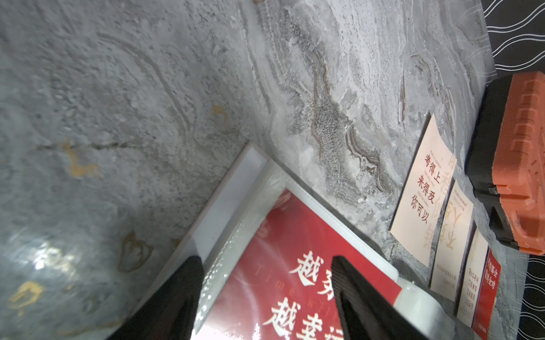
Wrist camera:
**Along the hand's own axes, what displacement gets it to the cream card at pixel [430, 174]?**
7.8 inches right / 1.2 inches down / 5.5 inches forward

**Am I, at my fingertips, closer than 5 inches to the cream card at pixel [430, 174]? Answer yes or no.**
no

